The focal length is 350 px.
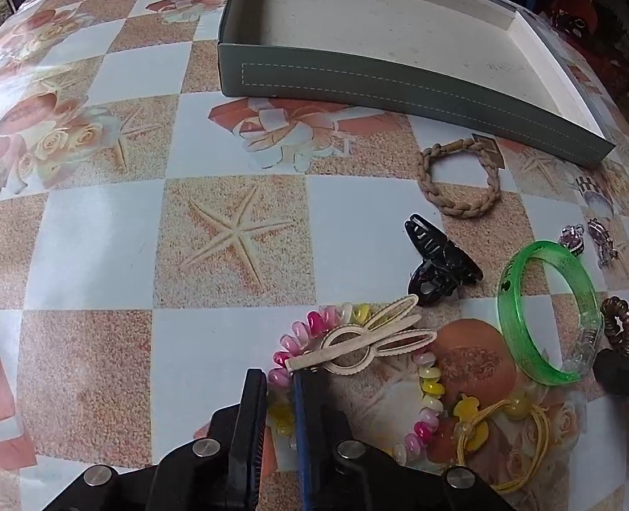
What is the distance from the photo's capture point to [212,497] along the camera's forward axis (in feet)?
0.201

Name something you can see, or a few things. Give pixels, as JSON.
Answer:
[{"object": "bead bracelet", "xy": [431, 402]}]

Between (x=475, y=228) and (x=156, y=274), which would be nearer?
(x=156, y=274)

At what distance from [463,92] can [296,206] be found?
121mm

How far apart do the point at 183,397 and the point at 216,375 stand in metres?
0.016

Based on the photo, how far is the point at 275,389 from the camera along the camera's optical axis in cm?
12.1

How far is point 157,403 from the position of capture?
11.3 centimetres

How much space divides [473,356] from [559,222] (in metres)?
0.120

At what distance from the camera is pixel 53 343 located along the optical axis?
0.114 m

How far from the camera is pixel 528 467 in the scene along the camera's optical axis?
0.398 ft

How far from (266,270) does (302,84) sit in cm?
10.6

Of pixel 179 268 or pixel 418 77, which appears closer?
pixel 179 268

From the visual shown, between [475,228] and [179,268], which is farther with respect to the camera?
[475,228]

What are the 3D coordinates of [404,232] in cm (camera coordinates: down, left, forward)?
(-1.1, -4.2, 16.0)

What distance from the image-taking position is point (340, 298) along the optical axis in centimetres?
14.2

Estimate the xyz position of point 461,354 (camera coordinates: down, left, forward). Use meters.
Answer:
(0.041, -0.065, 0.140)

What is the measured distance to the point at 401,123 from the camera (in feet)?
0.631

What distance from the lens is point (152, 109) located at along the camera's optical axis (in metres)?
0.172
